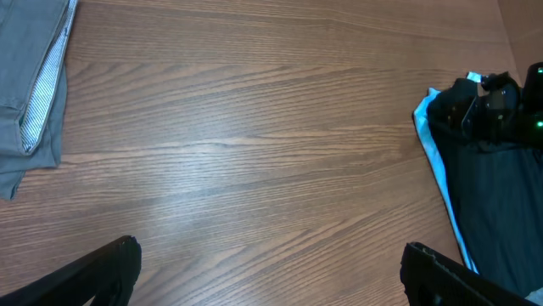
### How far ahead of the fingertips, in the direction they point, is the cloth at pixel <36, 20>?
262 mm

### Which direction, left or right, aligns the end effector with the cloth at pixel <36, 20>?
left

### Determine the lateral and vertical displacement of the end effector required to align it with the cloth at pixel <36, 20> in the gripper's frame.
259 mm left, 71 mm up

